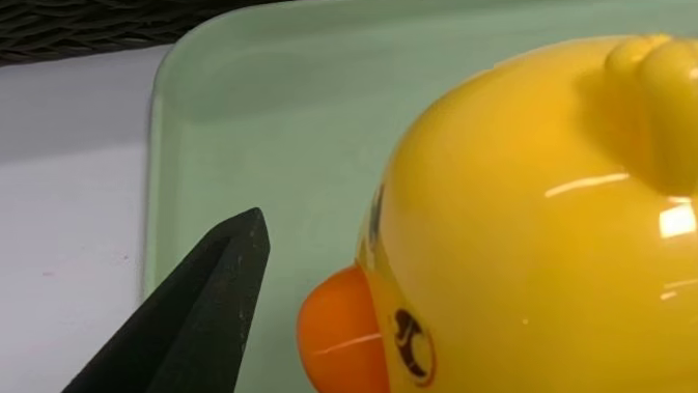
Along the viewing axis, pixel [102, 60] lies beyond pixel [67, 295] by 6.3 cm.
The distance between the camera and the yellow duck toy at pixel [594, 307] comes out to 5.7 cm.
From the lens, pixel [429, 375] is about 6.5 cm away.
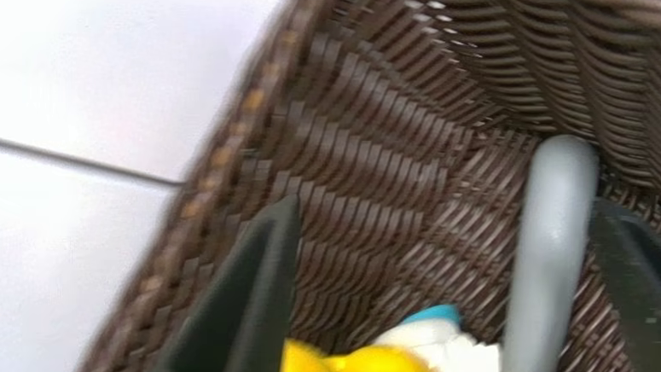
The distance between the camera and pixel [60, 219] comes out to 17.4 cm.
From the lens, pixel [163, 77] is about 16.6 cm away.
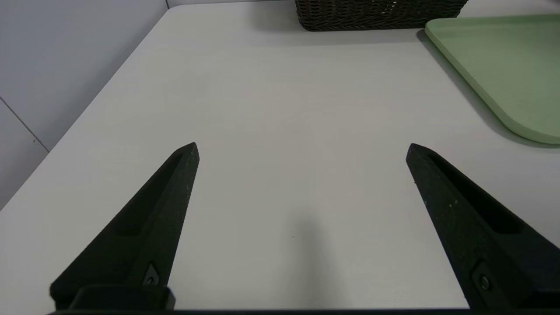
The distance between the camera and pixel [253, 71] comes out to 36.0 cm.
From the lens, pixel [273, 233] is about 19.6 cm away.
